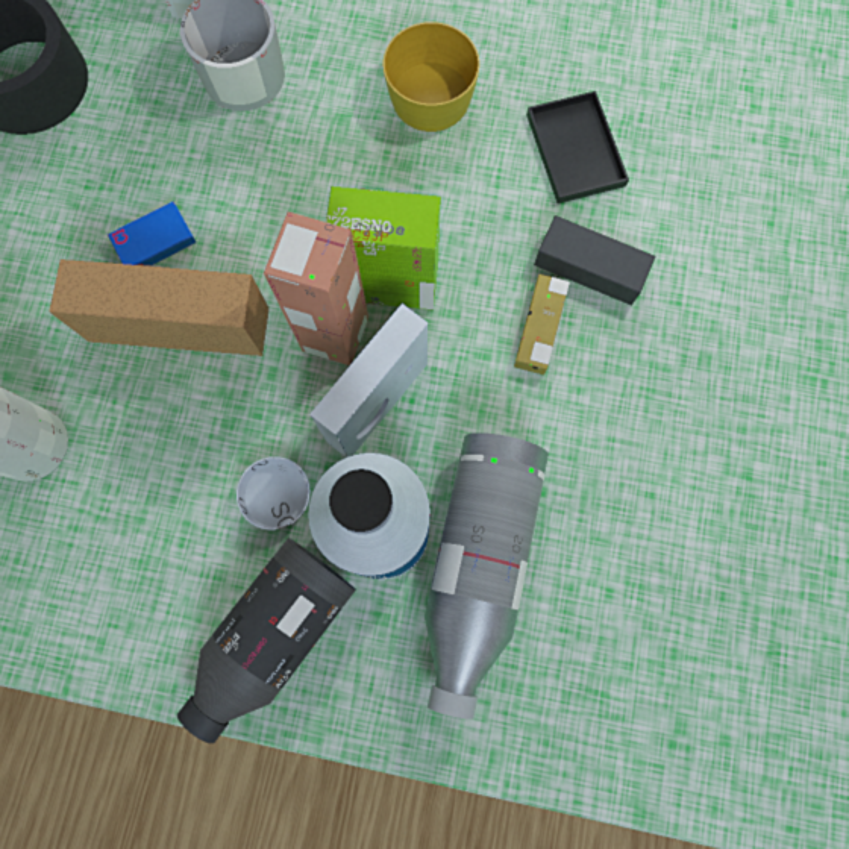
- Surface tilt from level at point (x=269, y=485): 0°
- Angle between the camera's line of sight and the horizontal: 77°
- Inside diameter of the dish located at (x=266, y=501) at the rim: 0.048m
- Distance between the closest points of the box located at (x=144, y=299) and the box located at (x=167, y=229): 0.017m
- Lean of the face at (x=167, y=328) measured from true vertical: 1°
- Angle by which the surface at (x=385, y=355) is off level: 1°
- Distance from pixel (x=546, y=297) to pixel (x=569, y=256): 0.034m
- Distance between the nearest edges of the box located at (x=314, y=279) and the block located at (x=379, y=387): 0.023m
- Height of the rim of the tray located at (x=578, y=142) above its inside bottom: 0.008m
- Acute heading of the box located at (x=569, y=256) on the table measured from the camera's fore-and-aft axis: 65°
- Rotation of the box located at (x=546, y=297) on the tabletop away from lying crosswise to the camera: 74°
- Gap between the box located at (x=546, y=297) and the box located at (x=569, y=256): 0.009m
